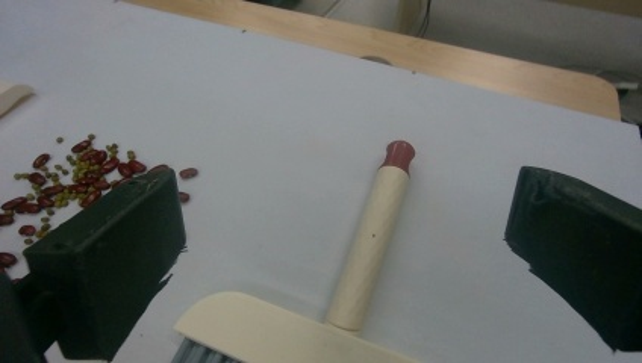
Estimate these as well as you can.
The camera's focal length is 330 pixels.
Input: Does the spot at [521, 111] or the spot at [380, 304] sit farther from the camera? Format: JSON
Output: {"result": "spot at [521, 111]"}
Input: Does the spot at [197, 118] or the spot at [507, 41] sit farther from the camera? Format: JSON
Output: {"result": "spot at [507, 41]"}
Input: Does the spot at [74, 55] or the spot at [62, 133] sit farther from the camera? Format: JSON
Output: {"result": "spot at [74, 55]"}
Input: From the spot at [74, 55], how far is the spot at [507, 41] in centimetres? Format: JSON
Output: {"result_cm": 147.5}
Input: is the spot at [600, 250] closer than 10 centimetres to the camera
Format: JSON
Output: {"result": true}
